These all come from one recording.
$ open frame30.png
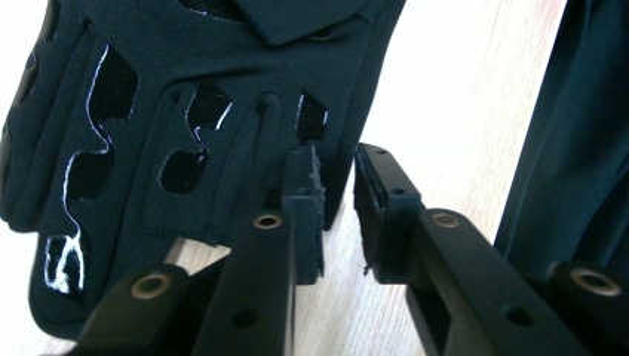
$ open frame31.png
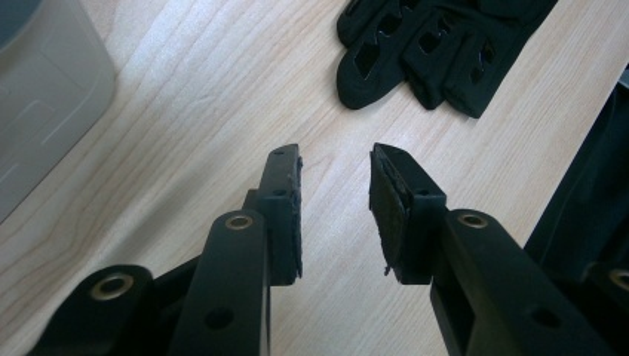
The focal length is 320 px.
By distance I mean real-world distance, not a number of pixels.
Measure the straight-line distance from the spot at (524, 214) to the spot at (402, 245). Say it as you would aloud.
sixteen centimetres
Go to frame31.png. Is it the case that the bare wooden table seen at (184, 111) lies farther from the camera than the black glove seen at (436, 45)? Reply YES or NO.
NO
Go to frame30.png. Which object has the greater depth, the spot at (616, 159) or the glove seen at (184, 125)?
the spot at (616, 159)
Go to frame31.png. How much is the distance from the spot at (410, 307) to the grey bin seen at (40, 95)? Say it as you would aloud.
eighteen centimetres
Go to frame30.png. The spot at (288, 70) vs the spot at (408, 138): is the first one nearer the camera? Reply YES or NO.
YES
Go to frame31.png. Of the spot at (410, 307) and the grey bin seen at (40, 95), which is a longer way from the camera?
the spot at (410, 307)
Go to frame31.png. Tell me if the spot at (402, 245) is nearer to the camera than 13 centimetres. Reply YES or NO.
YES
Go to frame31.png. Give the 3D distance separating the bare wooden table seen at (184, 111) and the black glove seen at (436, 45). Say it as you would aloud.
fourteen centimetres
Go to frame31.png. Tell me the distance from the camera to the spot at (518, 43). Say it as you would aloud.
twenty centimetres
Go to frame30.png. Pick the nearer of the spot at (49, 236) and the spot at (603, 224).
the spot at (49, 236)
